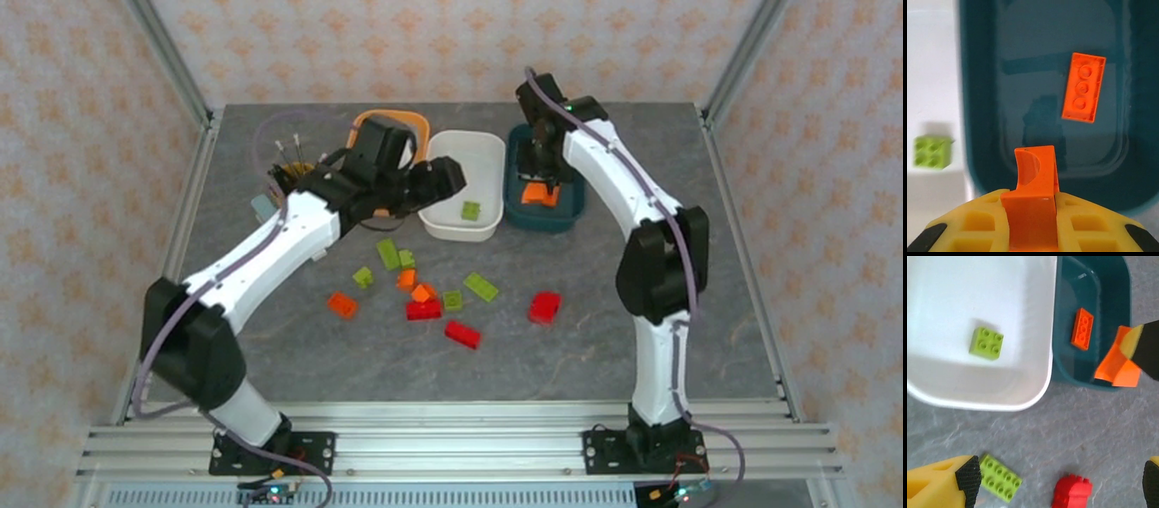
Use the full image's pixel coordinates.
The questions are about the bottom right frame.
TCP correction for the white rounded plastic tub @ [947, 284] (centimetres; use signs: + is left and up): (13.6, 5.4)
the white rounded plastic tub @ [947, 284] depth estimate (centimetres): 27.5
